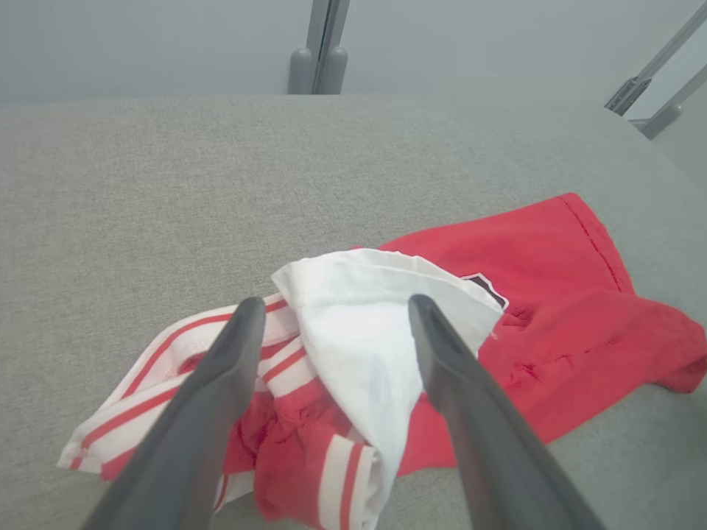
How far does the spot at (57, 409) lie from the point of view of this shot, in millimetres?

174 millimetres

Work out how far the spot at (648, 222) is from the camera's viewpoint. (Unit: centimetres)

41.4 centimetres

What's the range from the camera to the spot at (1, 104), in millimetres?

489 millimetres

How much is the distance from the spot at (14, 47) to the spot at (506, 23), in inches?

33.8 inches

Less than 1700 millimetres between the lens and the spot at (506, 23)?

yes

